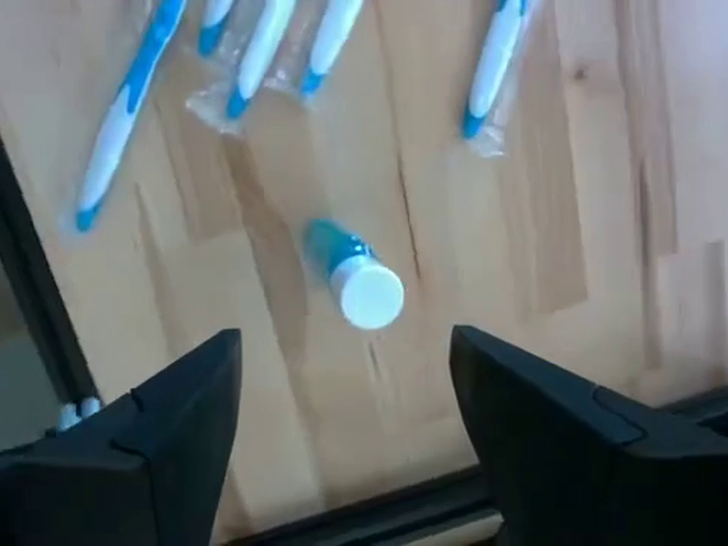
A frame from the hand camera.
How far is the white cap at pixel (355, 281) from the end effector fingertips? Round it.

7 cm

